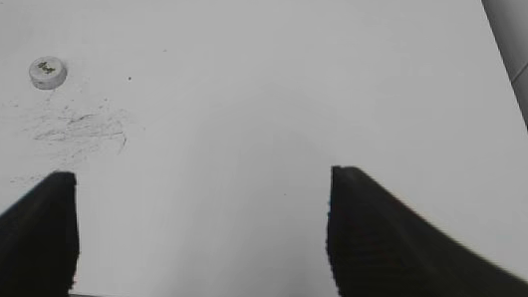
Query: With y measured upward from the image's bottom edge, which of the scuffs or the cap located at (47, 72) comes first when sorting by y descending?
Result: the cap
Query: Would you be wrong to say the scuffs is in neither the centre nor the left of the picture?
Result: yes
Query: If the photo were rotated a quarter turn counterclockwise, would the cap located at (47, 72) end up nearer the top or bottom?
Result: bottom
Query: If you had to point to where the cap located at (47, 72) is, would you point right or left of centre?
Result: left
